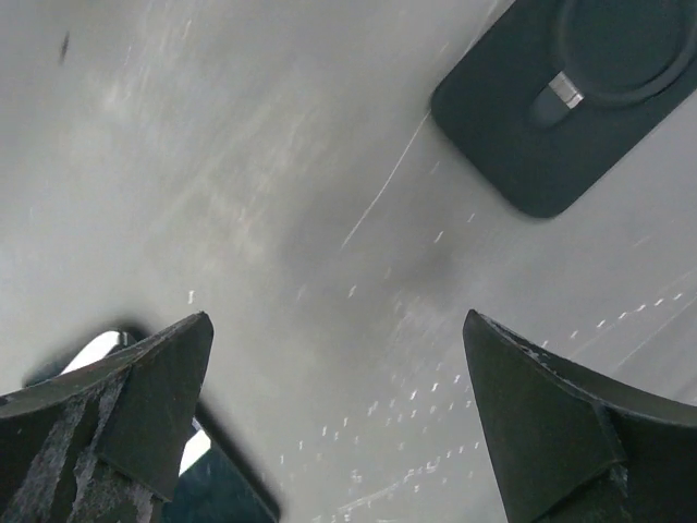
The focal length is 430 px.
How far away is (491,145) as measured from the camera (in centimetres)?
17.3

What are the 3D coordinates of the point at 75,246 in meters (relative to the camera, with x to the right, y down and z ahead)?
(-0.130, -0.009, 0.202)

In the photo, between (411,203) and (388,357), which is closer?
(411,203)

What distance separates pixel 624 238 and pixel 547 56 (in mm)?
90

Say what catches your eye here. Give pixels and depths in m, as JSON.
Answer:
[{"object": "black phone case", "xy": [565, 99], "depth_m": 0.167}]

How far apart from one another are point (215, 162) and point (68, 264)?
9.0cm

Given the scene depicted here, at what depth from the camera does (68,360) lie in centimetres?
21.7

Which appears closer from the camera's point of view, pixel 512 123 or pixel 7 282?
pixel 512 123

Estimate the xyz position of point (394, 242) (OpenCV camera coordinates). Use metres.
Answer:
(0.021, -0.010, 0.197)

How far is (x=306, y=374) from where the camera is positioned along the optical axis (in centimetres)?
21.8

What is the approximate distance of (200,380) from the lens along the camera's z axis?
0.459 feet

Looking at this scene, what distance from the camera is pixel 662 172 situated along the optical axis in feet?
0.605

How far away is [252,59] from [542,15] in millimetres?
115

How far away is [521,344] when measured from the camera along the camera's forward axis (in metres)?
0.113

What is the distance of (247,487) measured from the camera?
23.0 cm

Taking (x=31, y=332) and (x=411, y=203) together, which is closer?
(x=411, y=203)

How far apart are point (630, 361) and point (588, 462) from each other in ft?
0.551

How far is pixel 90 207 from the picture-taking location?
0.196m
